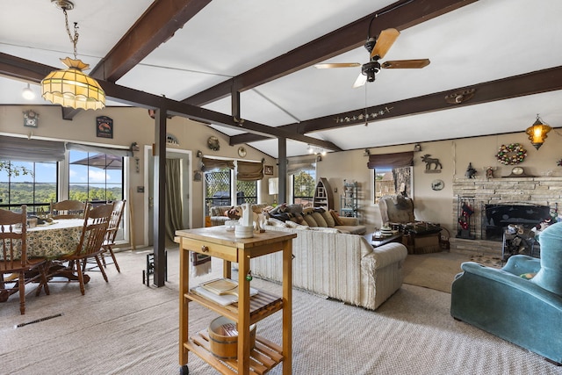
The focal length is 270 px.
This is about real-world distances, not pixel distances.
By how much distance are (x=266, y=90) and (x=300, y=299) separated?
11.0 feet

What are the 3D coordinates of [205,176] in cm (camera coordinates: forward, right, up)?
(666, -188, 28)

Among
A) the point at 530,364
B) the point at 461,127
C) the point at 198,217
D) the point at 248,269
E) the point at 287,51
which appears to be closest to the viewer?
the point at 248,269

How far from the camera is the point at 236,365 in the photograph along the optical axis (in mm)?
1478

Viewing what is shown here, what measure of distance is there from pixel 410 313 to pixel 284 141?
3825 mm

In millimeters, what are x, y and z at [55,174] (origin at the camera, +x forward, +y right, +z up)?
(4633, -3872, 226)

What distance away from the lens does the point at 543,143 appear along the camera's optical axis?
4930 millimetres

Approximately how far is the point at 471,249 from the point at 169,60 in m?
6.14

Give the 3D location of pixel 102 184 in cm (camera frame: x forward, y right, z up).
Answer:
(514, -341, 5)

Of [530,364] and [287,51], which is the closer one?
[530,364]

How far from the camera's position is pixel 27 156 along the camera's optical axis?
13.7ft

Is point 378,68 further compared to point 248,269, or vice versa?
point 378,68

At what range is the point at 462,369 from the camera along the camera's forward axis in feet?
5.92

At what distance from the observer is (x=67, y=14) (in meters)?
2.15

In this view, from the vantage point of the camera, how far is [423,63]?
2500 mm

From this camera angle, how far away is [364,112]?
4977 millimetres

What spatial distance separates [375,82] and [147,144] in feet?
14.8

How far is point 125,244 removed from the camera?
5246mm

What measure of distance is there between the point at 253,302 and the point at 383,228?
11.6 ft

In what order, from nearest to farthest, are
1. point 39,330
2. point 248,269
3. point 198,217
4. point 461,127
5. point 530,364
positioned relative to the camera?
point 248,269, point 530,364, point 39,330, point 461,127, point 198,217

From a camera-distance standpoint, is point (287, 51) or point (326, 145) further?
point (326, 145)

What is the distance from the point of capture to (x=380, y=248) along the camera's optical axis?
2.83m

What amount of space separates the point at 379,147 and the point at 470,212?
243 centimetres
